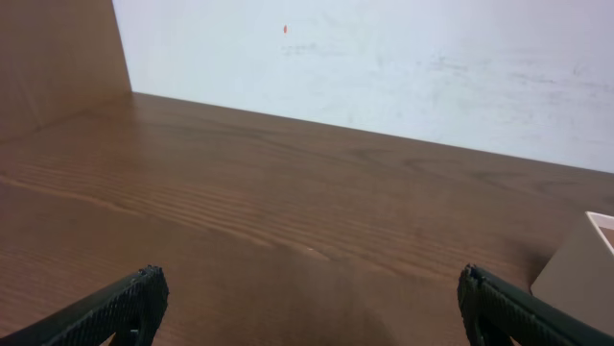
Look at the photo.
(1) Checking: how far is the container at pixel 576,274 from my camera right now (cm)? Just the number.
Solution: 25.0
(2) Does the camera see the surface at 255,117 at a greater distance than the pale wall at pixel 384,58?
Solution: Yep.
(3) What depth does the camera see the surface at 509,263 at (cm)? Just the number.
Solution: 34.4
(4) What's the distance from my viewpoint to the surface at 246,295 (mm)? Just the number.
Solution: 281
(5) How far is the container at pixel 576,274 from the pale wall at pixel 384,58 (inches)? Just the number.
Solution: 16.1
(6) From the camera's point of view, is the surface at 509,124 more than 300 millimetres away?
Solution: Yep.
